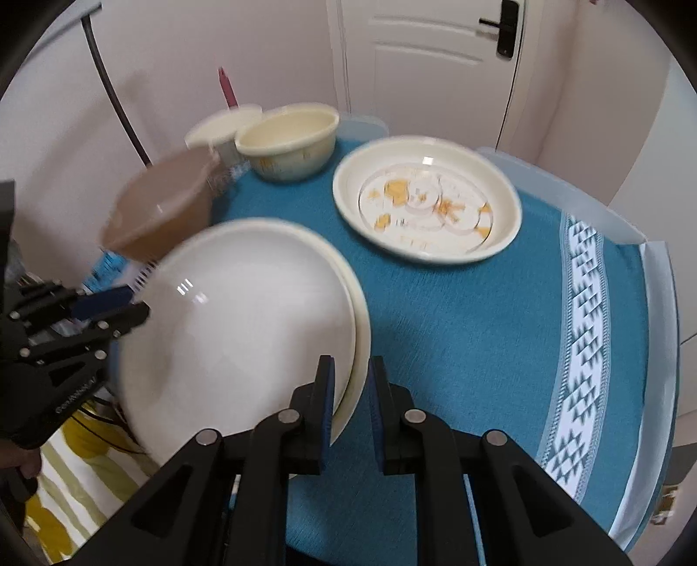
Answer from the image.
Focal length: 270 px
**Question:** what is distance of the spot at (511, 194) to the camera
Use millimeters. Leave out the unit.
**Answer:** 227

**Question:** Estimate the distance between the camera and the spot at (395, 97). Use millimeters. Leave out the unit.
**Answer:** 1077

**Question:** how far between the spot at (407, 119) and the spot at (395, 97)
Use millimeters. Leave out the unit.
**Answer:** 139

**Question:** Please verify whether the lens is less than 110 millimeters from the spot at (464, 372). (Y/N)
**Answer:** N.

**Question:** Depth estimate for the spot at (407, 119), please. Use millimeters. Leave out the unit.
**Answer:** 1166

